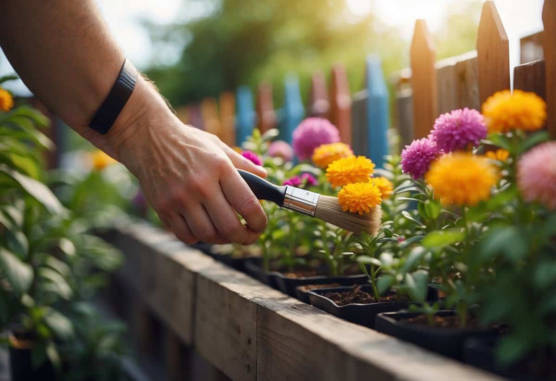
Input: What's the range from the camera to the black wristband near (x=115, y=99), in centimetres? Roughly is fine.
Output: 73
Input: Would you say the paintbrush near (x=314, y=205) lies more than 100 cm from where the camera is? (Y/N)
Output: N
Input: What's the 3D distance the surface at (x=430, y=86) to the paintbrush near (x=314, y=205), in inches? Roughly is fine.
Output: 10
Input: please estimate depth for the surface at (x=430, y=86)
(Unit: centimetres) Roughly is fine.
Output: 87
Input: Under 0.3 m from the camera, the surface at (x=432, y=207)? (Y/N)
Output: N
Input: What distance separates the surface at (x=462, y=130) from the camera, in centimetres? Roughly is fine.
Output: 57
